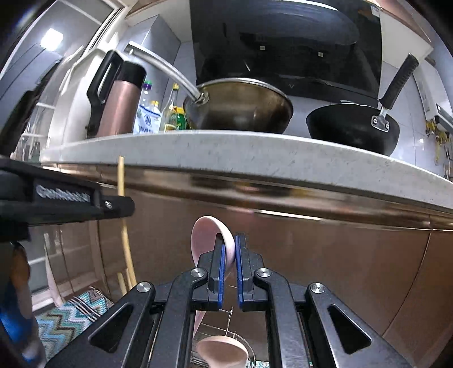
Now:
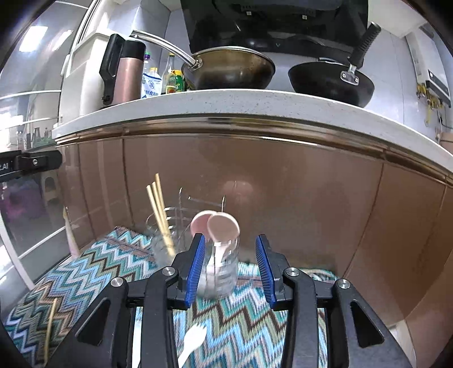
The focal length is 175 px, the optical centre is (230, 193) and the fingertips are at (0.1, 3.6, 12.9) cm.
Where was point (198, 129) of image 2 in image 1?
[196, 193]
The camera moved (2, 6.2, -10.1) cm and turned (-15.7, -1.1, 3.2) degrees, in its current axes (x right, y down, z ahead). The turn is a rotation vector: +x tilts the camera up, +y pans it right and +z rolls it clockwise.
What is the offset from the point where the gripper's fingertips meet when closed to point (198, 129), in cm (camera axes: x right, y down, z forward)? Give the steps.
Same point in image 1: (196, 193)
Lens distortion: too large to triangulate
Depth ≈ 29.4 cm
Right of the camera ≈ -5.7 cm
Down from the camera ≈ -11.3 cm
From the fingertips = (right, down, depth) − fingertips = (-5.7, -11.3, 29.4) − (0.1, 3.6, 12.9) = (-5.8, -14.9, 16.5) cm
If I closed now, would that point be between the fingertips? no
